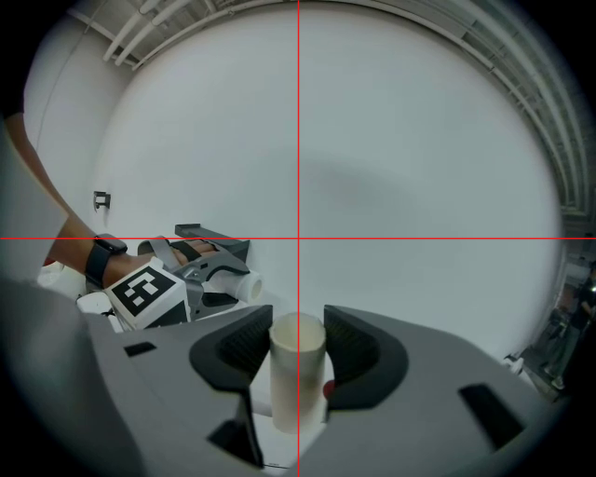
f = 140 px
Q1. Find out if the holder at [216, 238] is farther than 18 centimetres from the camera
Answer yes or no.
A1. Yes.

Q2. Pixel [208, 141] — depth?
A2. 31.9 centimetres.

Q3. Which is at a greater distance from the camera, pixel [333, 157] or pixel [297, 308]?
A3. Pixel [297, 308].

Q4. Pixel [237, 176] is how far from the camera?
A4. 31.8 centimetres.

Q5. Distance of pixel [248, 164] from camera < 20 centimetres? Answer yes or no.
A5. No.

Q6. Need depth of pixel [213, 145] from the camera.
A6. 31.8 centimetres.

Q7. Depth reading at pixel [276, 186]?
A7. 30.9 centimetres.

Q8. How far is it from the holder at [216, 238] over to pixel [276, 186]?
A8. 17.7 centimetres.

